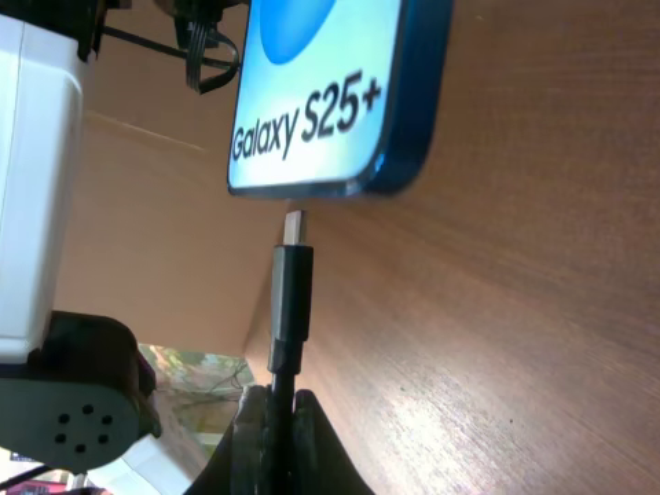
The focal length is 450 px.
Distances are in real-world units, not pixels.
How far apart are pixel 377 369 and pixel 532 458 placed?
21.0 cm

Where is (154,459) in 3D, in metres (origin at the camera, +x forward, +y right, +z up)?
(0.283, -0.116, -0.140)

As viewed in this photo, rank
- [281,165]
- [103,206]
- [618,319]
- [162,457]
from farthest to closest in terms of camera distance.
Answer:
[103,206] → [618,319] → [162,457] → [281,165]

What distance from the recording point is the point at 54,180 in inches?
8.48

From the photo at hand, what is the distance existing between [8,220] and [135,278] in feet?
2.064

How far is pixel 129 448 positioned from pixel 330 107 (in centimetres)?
26.8

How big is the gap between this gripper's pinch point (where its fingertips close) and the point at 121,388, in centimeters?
19.9

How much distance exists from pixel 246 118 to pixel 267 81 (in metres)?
0.014

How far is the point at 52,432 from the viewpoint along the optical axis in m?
0.236

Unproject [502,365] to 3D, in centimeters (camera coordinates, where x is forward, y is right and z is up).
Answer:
(39.3, 14.5, -10.0)

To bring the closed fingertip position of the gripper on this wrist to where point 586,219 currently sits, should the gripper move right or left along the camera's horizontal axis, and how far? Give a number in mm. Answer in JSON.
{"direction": "right", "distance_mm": 205}

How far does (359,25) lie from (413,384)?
0.456 meters

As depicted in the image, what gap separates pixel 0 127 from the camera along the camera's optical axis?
0.198 metres

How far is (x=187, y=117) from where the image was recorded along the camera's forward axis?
2.522ft

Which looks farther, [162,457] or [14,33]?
[162,457]

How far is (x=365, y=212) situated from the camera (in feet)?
2.099

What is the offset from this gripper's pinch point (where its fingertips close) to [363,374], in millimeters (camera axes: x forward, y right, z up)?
(463, 49, -122)

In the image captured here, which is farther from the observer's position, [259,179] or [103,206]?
[103,206]

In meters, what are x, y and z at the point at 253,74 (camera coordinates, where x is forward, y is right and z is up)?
(0.113, -0.020, 0.044)

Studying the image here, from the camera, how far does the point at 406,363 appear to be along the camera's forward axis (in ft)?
1.627

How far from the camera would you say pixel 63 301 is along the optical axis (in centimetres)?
75.8

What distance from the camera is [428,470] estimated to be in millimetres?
436

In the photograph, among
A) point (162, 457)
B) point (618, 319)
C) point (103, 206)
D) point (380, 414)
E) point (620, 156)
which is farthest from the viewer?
point (103, 206)

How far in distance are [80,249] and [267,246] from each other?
1.138ft

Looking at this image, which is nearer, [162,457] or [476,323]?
[162,457]

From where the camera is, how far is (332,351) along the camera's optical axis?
62.9 centimetres

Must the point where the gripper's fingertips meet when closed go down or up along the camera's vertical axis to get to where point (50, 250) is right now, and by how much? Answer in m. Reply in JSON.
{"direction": "up", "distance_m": 0.033}
